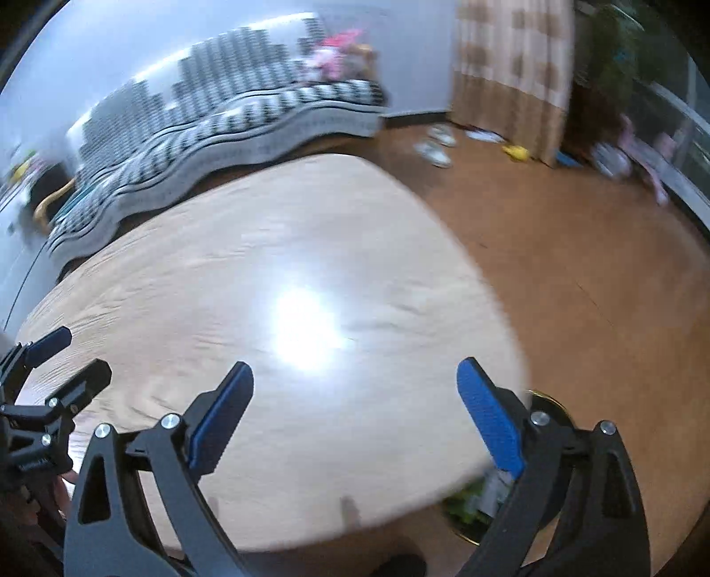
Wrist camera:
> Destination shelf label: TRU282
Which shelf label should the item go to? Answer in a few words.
Shelf label TRU282
> How big is the depth gap between the spot at pixel (547,154) and the spot at pixel (544,200)?
17.6 cm farther.
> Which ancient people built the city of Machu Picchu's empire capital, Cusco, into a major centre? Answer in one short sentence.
The Inca built Cusco into the capital of their empire.
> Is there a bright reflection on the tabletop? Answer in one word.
Yes
> Which sits closer to the camera, the yellow toy at (517,152) or the spot at pixel (301,228), in this frame?
The spot at pixel (301,228), by the look of it.
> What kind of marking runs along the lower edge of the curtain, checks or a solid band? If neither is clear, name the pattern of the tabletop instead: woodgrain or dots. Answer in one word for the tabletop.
Woodgrain
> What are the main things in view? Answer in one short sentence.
A light wooden table, a covered sofa, a curtain, a pair of shoes, a bin and black and blue gripper fingers are in view.
> From where this photo was taken, how far away is the spot at pixel (499,262)?
Its depth is about 81.4 cm.
> How much distance separates the camera from the spot at pixel (368,131)?
It's about 89.0 cm away.
